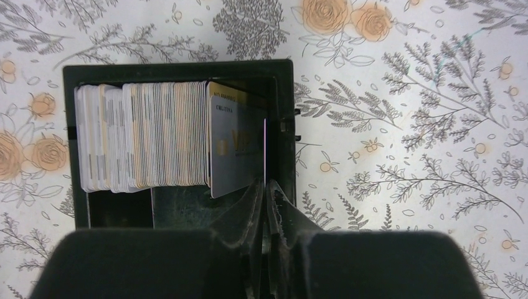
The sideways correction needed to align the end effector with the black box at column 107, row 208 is 92mm left.
